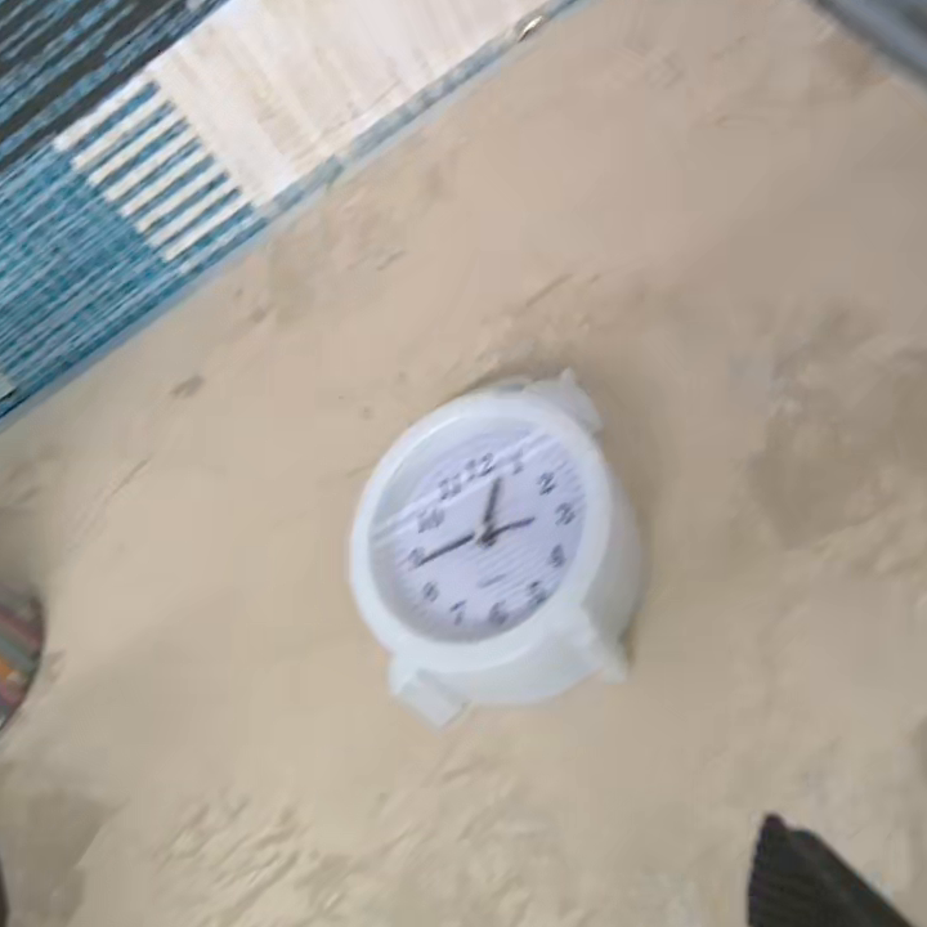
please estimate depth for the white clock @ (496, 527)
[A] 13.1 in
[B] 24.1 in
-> A
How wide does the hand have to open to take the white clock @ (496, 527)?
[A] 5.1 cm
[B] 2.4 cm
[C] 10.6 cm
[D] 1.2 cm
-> C
